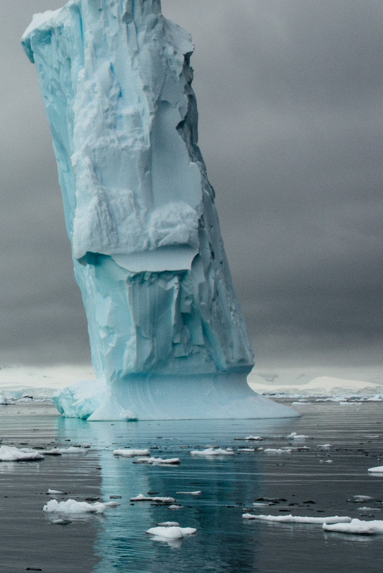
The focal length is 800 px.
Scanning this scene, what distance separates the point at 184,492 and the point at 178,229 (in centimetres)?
2497

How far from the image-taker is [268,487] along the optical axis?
48.9ft

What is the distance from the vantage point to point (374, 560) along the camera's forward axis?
831 cm

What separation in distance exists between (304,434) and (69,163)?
2162 centimetres

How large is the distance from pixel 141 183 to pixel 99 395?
1086 cm

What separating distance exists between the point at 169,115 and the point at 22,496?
2992cm

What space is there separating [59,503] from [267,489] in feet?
14.4

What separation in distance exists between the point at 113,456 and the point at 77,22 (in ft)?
92.6

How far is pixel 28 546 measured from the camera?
30.2ft

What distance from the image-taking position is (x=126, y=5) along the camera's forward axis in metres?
40.5

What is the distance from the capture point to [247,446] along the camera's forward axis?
82.1 ft

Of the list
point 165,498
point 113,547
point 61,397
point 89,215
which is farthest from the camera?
point 61,397

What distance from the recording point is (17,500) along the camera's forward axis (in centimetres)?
1350

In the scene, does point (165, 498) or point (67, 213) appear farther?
point (67, 213)

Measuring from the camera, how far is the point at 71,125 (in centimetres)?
4389

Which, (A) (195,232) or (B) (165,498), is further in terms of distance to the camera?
(A) (195,232)

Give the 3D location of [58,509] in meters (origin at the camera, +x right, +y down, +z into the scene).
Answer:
(-2.01, 3.36, 11.80)

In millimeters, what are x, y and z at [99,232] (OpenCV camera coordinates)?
(-4283, -2485, 37684)

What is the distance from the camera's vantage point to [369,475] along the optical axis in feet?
54.2

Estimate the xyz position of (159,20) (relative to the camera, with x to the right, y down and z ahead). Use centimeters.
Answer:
(-159, -1326, 4161)

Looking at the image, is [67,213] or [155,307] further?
[67,213]

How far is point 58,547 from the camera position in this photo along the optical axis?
9.10 meters

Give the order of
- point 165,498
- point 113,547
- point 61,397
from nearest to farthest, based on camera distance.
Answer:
point 113,547, point 165,498, point 61,397
